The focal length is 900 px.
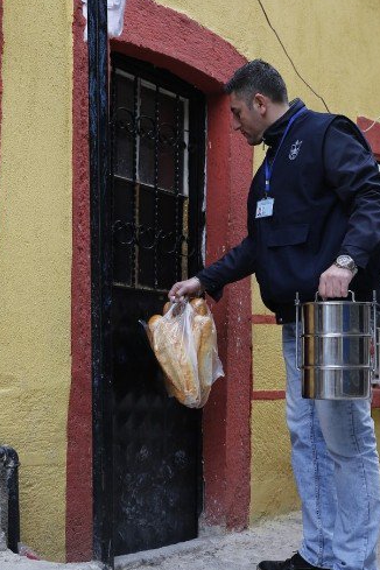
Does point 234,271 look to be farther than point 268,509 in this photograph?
No

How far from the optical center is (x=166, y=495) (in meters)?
4.43

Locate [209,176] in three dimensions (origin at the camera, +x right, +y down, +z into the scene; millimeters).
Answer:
(101, -569, 4727)

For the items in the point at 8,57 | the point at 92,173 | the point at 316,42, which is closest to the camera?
the point at 92,173

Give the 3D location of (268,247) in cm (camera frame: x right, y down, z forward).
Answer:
(31, -15, 355)

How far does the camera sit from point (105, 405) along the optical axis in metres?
2.78

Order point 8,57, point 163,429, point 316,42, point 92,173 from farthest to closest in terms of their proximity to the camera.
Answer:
point 316,42, point 163,429, point 8,57, point 92,173

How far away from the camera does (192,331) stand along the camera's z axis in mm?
3937

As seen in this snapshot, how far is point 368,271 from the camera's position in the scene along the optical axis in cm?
339

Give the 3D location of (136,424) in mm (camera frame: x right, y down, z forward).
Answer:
(-251, 663, 4292)

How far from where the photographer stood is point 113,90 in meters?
4.23

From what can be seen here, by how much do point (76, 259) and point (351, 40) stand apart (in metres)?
3.12

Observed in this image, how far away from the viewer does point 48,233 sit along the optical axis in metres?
3.64

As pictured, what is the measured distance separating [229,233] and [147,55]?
98cm

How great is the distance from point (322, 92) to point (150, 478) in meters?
2.67

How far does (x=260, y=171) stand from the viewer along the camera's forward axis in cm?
376

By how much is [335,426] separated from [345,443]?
0.08 metres

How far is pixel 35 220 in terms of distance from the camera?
11.8 ft

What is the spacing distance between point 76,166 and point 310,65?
7.49 ft

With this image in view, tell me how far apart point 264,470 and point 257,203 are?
1.72m

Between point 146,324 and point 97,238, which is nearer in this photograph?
point 97,238

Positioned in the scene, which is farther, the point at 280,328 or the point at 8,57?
the point at 280,328

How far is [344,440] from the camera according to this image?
3.37 metres
